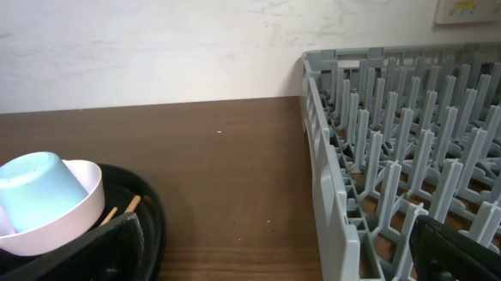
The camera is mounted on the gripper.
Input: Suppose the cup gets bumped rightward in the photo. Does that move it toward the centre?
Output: Yes
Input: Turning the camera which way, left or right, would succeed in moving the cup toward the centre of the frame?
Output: Left
